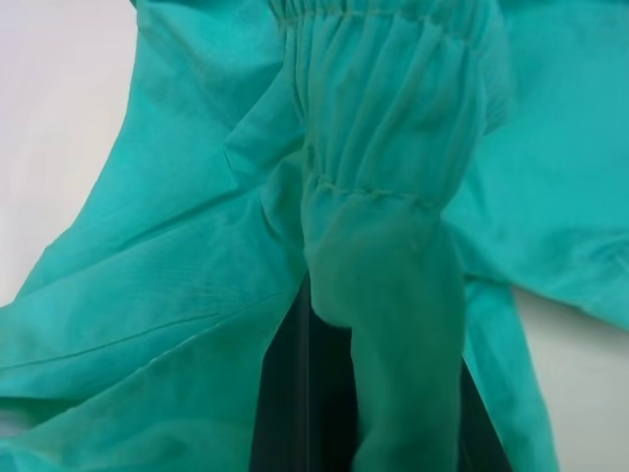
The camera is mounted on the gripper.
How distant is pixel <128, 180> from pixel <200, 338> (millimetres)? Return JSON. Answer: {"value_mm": 67}
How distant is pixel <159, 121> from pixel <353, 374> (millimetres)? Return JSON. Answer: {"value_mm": 117}
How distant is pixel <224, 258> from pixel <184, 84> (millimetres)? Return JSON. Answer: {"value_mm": 63}
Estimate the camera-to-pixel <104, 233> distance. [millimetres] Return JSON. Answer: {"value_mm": 141}
